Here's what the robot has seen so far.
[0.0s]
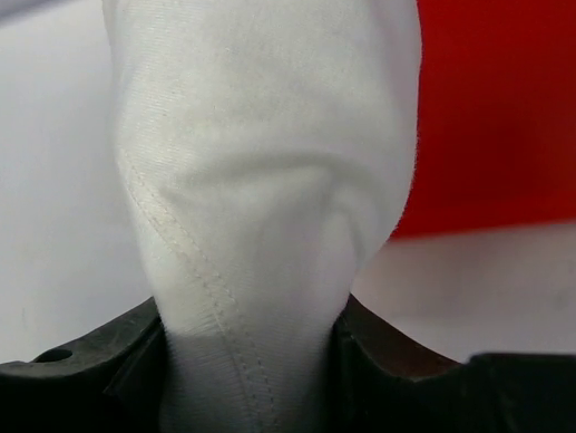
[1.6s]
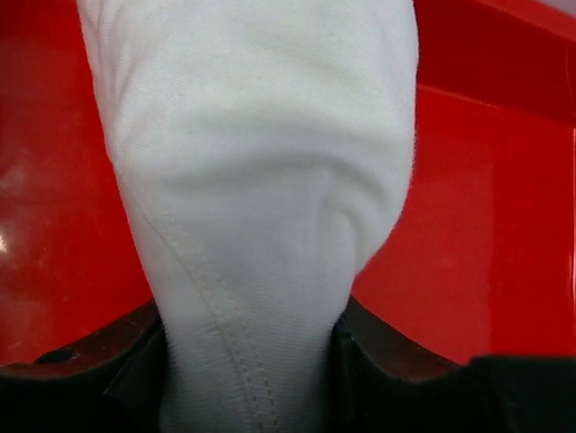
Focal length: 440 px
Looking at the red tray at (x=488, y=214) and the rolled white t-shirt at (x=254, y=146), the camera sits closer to the rolled white t-shirt.
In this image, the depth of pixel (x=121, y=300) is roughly 179 millimeters.
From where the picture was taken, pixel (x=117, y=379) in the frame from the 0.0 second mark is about 63 millimeters away.
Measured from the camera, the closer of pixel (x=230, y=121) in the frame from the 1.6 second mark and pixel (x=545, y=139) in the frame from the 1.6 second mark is pixel (x=230, y=121) in the frame from the 1.6 second mark.
